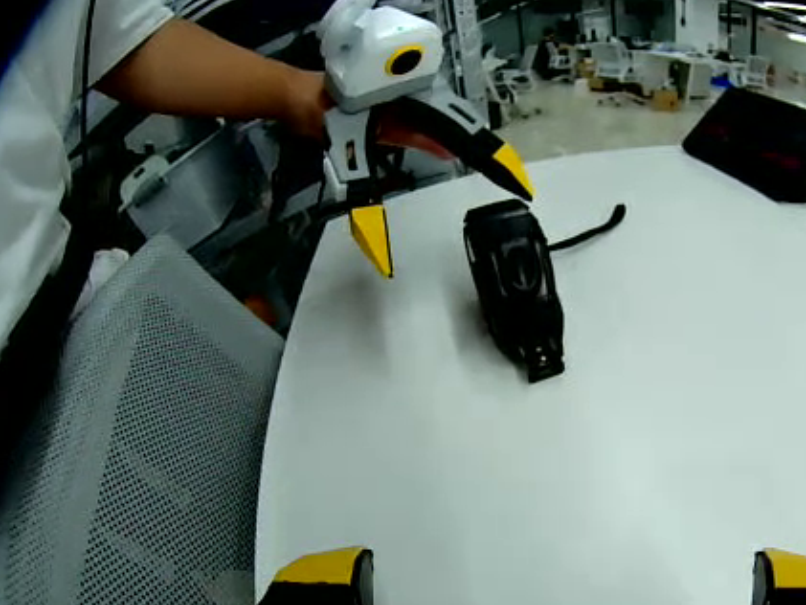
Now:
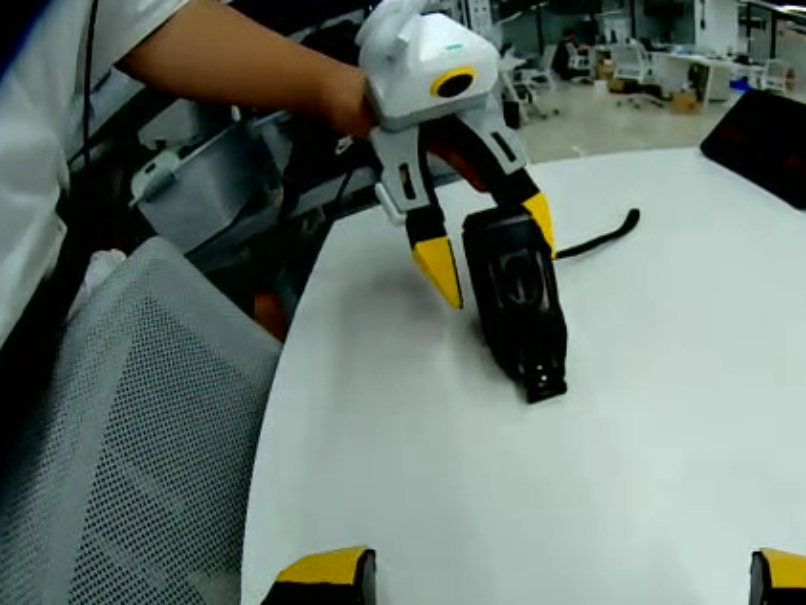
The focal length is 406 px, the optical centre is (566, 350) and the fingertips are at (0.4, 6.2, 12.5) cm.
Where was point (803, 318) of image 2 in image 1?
[783, 303]
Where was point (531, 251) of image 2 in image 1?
[530, 241]
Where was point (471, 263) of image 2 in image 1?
[473, 252]
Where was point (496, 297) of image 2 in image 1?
[499, 285]
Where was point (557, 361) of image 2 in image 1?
[555, 343]
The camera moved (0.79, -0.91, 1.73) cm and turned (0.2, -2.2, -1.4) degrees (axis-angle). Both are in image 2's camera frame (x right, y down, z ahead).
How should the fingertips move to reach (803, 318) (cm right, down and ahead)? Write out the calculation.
Match in image 1: (783, 303)
Lens distortion: too large to triangulate
Depth by eye ≈ 26.1 cm
Right of the camera ≈ 17.4 cm
Down from the camera ≈ -2.4 cm
From the fingertips = (right, down, depth) − fingertips = (17.4, -2.4, 26.1) − (0.4, 6.2, 12.5) = (17.0, -8.6, 13.6) cm
Between the fingers? no
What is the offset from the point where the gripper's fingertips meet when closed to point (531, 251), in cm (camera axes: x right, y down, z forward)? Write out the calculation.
Match in image 1: (530, 241)
Lens distortion: small
With the camera's turn undone = (530, 241) rotated by (-0.2, 2.2, 1.4) degrees = (548, 242)
Shift in x = 548 − 531 = 17 px
Pixels from centre = 548 − 566 = -18 px
Depth = (focal length × move right − pixels from centre × move ahead) ÷ shift = (406 × 0.79 − (-18) × 1.73) ÷ 17 = (320.74 − (-31.14)) ÷ 17 = 351.88 ÷ 17 = 20.7 cm
Right of the camera ≈ -1.8 cm
Down from the camera ≈ -5.2 cm
From the fingertips = (right, down, depth) − fingertips = (-1.8, -5.2, 20.7) − (0.4, 6.2, 12.5) = (-2.2, -11.4, 8.2) cm
Between the fingers? no
